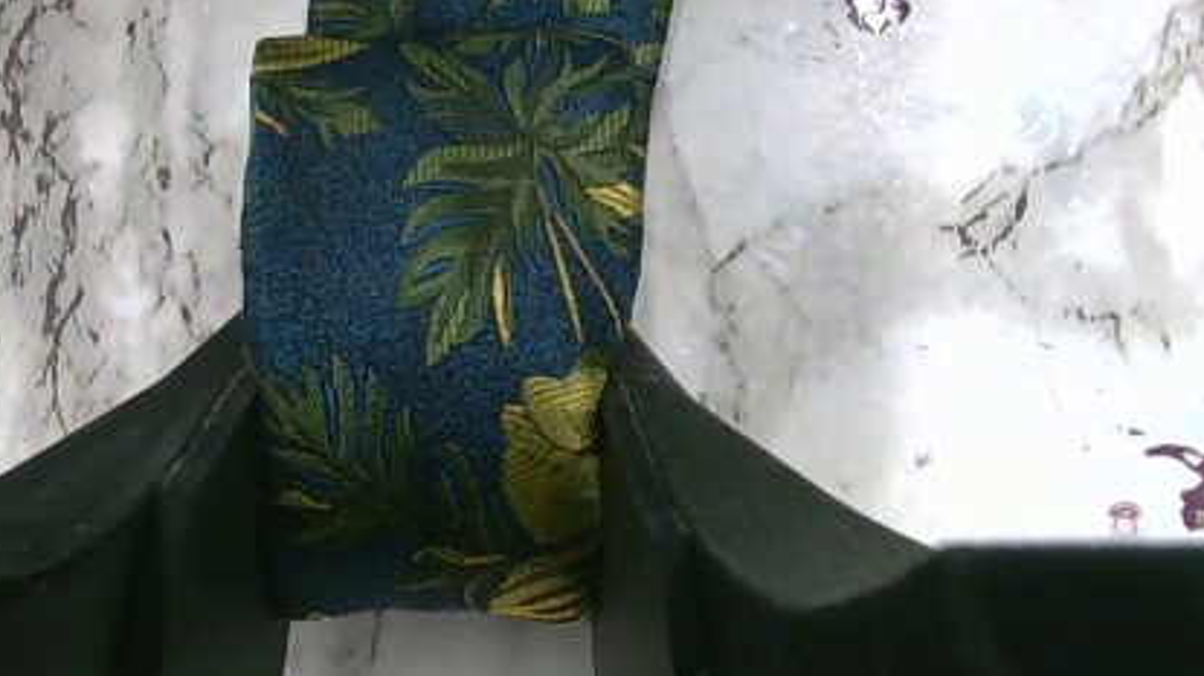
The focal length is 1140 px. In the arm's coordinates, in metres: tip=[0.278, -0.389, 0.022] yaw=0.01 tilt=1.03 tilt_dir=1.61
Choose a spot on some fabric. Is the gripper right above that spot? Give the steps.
Fabric: at (451, 123)
Spot straight below the gripper: (446, 336)
Offset right in the image ≈ 0.004 m
Offset up in the image ≈ 0.020 m
Image right, in the arm's axes = (cos(yaw), sin(yaw)) = (cos(0.01), sin(0.01)) = (1.000, 0.010)
Image up, in the arm's axes = (-sin(yaw), cos(yaw)) = (-0.010, 1.000)
Move = offset right × image right + offset up × image up = 0.004 × (1.000, 0.010) + 0.020 × (-0.010, 1.000) = (0.004, 0.020) m
New position = tip + move = (0.278, -0.389) + (0.004, 0.020) = (0.282, -0.369) m
Distance to move = √(0.004² + 0.020²) = 0.02040 m
Lined up (within 0.02 m)? 0.02040 ≥ 0.02, so no
